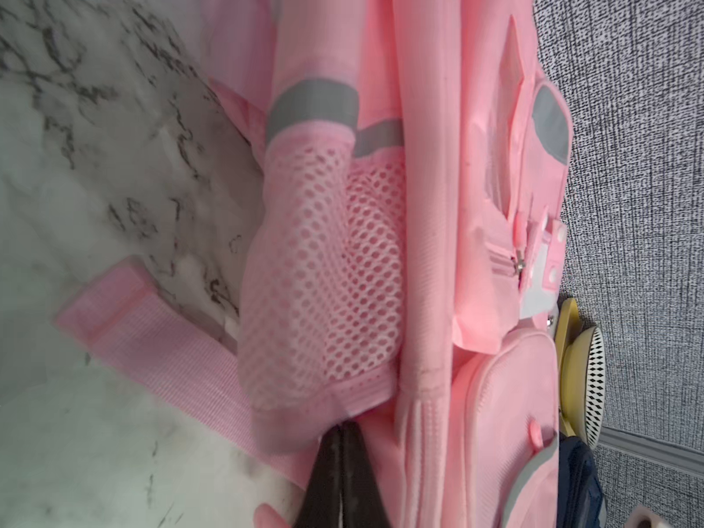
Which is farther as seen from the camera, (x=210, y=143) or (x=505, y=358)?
(x=505, y=358)

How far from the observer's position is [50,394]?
3.20 inches

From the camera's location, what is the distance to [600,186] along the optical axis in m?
0.429

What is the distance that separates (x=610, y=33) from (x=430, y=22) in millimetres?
381

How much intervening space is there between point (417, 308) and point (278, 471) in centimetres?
11.3

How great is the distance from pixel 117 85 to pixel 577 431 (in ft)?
2.229

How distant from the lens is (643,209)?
42.6cm

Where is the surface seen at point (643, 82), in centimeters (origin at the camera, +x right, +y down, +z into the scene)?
(30.9, -18.2, 34.0)

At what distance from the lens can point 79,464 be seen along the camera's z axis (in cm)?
8.6

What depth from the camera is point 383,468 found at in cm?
8.3

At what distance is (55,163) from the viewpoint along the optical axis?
82 mm

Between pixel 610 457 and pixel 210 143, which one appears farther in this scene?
pixel 610 457

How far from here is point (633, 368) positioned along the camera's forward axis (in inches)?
24.68

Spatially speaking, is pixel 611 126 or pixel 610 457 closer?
pixel 611 126

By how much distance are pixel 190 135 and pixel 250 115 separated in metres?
0.025

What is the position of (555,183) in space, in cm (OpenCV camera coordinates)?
(12.1, -4.6, 18.8)

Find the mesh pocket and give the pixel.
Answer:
[325,273]

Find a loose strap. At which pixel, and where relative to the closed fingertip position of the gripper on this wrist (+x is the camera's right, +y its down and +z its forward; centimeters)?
[160,339], offset (-6.3, -2.6, 0.7)

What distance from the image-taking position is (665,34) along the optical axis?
0.309 m
